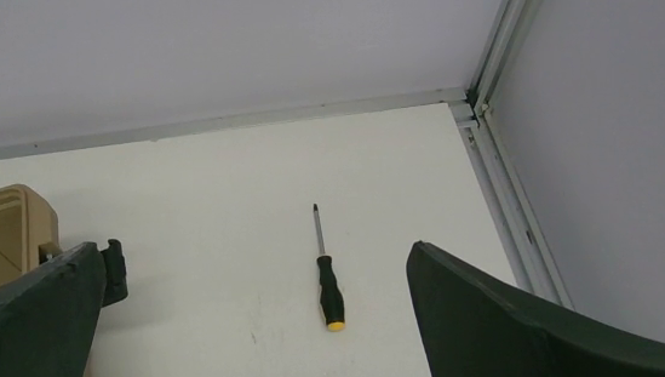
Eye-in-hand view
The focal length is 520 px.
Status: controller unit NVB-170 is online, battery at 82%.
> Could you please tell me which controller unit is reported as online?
The controller unit reported as online is NVB-170.
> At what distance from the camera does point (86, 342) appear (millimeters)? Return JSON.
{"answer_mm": 127}
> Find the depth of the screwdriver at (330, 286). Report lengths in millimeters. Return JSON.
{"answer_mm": 565}
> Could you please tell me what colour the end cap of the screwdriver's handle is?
Yellow.
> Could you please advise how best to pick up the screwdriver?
Grip it gently but firmly around its thick handle, keeping clear of the tip.
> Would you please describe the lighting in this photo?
The lighting is rather dim and soft, without harsh glare.
